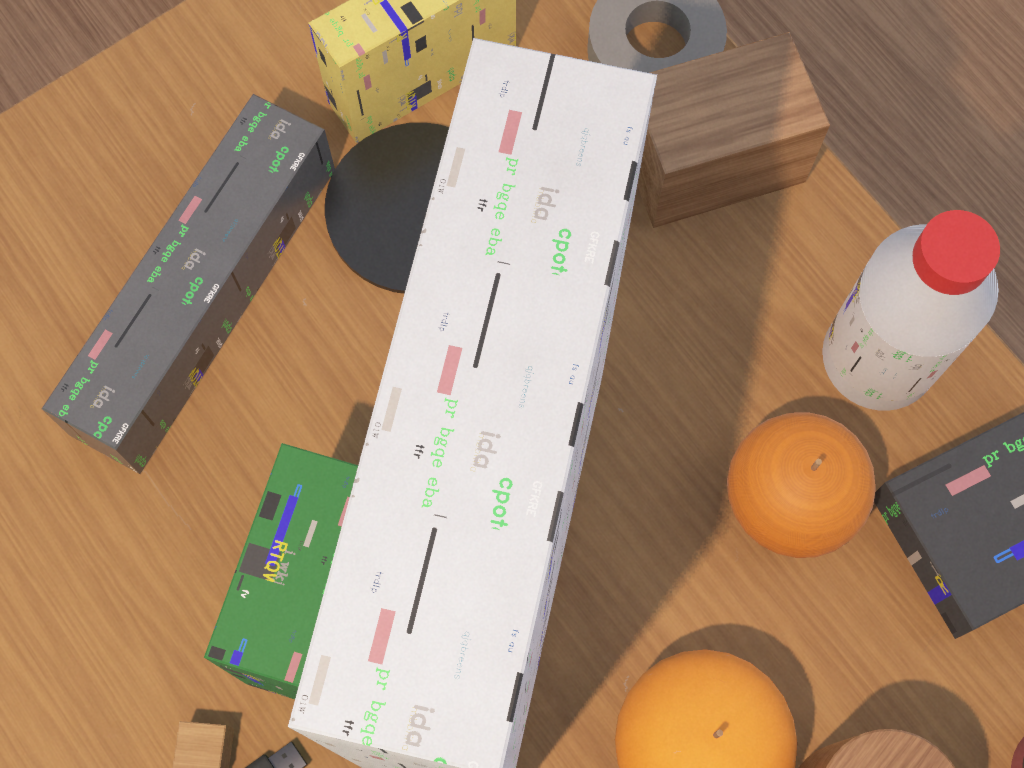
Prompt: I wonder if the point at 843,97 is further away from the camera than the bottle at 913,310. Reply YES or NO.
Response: YES.

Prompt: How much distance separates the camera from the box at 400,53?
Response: Approx. 660 mm.

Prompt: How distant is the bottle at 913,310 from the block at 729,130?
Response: Approx. 126 mm.

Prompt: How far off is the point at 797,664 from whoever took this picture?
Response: Approx. 631 mm.

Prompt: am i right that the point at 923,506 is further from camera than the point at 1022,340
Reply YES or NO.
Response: NO.

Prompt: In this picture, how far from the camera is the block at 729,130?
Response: Approx. 645 mm.

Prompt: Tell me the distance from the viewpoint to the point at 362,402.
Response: Approx. 669 mm.

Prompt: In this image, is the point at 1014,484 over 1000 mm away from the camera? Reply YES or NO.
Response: NO.

